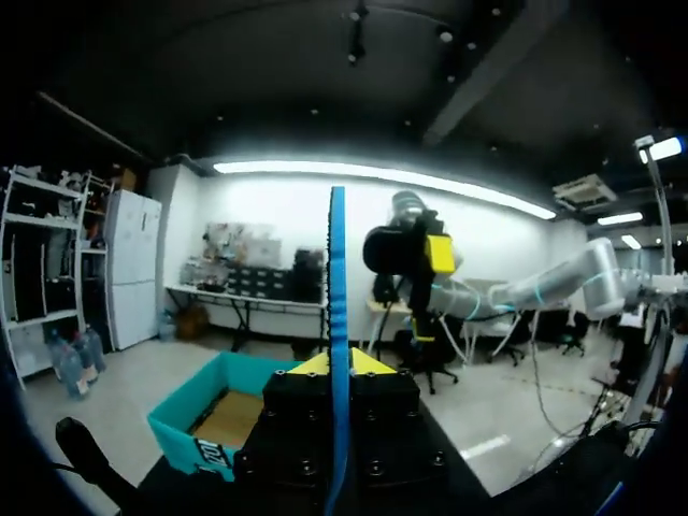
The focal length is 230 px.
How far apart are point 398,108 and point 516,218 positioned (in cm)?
292.8

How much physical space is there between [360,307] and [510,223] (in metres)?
3.111

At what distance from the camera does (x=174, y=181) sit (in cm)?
246.5

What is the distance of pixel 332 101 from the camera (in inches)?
93.47

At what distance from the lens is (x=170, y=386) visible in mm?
1414

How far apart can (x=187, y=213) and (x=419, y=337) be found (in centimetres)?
381.5

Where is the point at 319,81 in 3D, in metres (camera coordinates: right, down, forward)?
(-0.304, -2.140, 1.998)

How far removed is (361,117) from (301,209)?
1582mm

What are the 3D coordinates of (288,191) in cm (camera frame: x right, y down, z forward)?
(-84.7, -107.5, 316.5)

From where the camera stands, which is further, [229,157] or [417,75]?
[229,157]

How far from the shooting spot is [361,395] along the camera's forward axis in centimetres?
7.4

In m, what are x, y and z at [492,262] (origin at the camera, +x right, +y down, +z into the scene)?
(2.509, -0.030, 3.301)

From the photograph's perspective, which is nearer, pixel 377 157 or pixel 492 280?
pixel 377 157

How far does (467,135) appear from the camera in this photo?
262.0 cm

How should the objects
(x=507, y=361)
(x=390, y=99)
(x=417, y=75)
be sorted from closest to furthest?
1. (x=417, y=75)
2. (x=390, y=99)
3. (x=507, y=361)

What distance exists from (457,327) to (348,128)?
9.529 ft

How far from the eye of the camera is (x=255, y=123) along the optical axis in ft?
9.048

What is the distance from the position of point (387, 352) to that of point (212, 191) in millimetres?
3707

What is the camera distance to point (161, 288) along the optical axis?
2374 millimetres

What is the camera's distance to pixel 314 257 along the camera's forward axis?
270.6 centimetres

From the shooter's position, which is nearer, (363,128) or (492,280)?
(363,128)

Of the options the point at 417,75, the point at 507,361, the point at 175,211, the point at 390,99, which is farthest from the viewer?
the point at 175,211

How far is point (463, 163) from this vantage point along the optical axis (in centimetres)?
290.7
